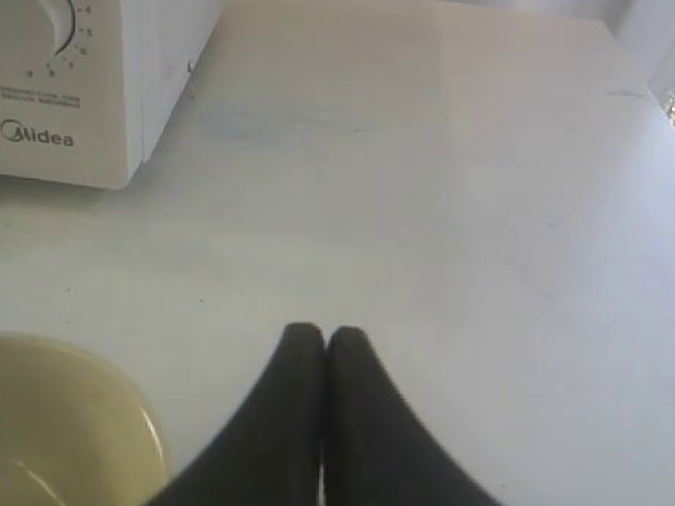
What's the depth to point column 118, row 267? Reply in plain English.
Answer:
Approximately 36.0cm.
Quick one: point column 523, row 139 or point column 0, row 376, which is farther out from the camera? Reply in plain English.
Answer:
I think point column 523, row 139.
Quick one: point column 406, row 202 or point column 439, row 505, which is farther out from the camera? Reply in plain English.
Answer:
Point column 406, row 202, by depth.
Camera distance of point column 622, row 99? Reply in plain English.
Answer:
Approximately 56.4cm.
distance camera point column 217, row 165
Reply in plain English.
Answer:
I'd say 43.8cm.
